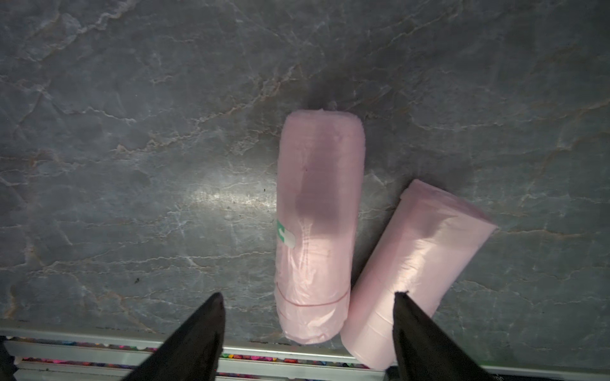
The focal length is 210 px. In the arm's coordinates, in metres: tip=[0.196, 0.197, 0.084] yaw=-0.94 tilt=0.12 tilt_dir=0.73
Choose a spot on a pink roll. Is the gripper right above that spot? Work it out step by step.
Pink roll: at (437, 230)
Spot straight below the gripper: (307, 264)
Error right in the image ≈ 0.072 m
Error up in the image ≈ 0.019 m
Image right, in the arm's axes = (cos(yaw), sin(yaw)) = (cos(-0.94), sin(-0.94)) = (0.590, -0.808)
Image up, in the arm's axes = (-sin(yaw), cos(yaw)) = (0.808, 0.590)
Move = error right × image right + error up × image up = 0.072 × (0.590, -0.808) + 0.019 × (0.808, 0.590) = (0.058, -0.047) m
Target = tip + move = (0.196, 0.197) + (0.058, -0.047) = (0.254, 0.150) m
Length of the move = √(0.058² + (-0.047)²) = 0.075 m
Lined up (within 0.02 m)? 0.075 ≥ 0.02, so no
